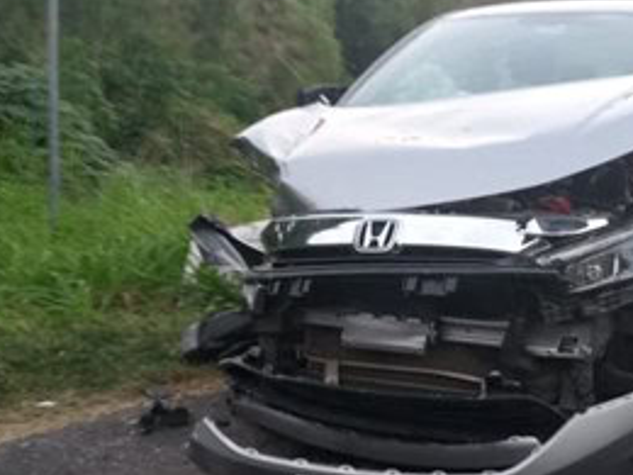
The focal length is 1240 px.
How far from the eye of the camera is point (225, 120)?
17.6 m

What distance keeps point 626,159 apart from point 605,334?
2.52 feet

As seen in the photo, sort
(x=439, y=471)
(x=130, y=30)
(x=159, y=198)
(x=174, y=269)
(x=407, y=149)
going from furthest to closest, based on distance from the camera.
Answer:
(x=130, y=30) > (x=159, y=198) > (x=174, y=269) > (x=407, y=149) > (x=439, y=471)

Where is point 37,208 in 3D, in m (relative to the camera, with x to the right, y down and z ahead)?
(-2.03, -0.21, 9.25)

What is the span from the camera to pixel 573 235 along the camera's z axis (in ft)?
12.4

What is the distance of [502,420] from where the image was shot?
366 cm

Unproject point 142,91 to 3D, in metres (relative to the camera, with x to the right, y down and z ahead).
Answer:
(-2.37, -1.98, 17.32)

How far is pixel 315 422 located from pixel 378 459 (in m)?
0.27

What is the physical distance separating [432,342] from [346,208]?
1.85 ft

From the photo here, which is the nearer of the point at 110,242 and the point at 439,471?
the point at 439,471

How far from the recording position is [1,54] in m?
20.4

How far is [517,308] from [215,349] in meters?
1.44

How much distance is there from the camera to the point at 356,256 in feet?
12.5

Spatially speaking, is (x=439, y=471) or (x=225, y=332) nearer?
(x=439, y=471)

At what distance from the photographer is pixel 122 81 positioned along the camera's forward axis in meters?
17.5

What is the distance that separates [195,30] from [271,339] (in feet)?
78.3

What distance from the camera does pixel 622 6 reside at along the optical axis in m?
5.85

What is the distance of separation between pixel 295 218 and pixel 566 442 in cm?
121

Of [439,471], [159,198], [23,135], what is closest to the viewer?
[439,471]

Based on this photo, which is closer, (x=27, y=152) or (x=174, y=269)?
(x=174, y=269)

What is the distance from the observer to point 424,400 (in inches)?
145

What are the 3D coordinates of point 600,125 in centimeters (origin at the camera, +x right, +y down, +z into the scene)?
(95, -38, 417)

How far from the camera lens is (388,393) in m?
3.74
